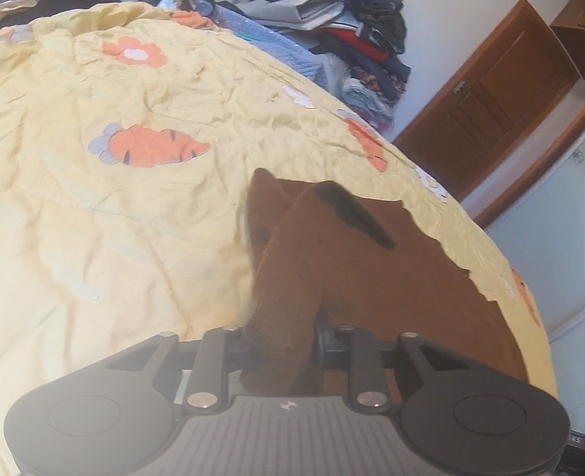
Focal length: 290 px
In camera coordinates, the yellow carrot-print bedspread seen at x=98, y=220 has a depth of 13.8 cm.
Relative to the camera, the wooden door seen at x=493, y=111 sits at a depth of 174.9 cm.
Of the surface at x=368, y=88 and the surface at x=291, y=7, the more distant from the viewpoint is the surface at x=368, y=88.
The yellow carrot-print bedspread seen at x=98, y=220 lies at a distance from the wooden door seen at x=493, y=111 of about 257.5 cm.
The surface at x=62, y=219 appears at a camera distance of 12.4 cm.
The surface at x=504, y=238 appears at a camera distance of 116.1 cm.
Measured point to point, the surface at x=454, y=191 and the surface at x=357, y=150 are 229.6 cm apart.
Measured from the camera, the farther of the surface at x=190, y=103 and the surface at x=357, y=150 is the surface at x=357, y=150.
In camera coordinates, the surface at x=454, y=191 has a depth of 225.0 cm.
